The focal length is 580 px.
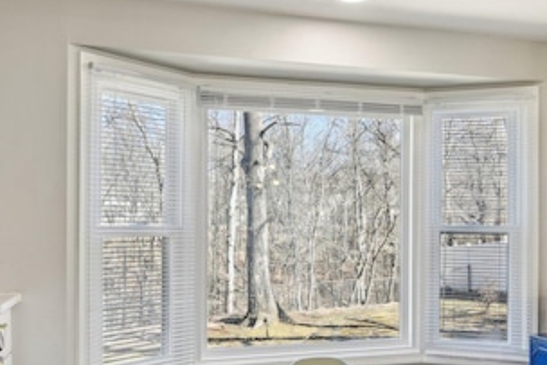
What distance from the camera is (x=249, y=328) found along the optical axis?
3.32m

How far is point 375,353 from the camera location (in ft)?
11.1

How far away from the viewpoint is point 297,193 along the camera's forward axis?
11.3 ft

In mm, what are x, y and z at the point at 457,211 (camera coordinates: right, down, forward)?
(1122, 180, 3477)

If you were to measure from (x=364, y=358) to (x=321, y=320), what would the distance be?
34 cm

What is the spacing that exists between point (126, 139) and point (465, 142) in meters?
1.98

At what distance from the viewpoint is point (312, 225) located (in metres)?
3.44

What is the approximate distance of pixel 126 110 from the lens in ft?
9.68

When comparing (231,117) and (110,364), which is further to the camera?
(231,117)

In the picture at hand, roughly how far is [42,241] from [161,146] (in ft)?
2.59

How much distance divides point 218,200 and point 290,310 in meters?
0.78

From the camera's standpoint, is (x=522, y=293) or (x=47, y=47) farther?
(x=522, y=293)

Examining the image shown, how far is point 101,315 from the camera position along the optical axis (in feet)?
9.10

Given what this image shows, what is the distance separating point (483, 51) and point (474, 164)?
0.66 metres

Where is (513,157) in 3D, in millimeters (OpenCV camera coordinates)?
(1442, -145, 3449)

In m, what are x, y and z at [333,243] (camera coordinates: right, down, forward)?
(0.37, 0.37, 3.46)

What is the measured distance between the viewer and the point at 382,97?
3474 mm

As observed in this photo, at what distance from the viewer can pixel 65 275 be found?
2.63m

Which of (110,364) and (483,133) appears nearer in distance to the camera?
(110,364)

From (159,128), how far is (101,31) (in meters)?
0.56

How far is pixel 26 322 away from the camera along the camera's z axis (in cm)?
258
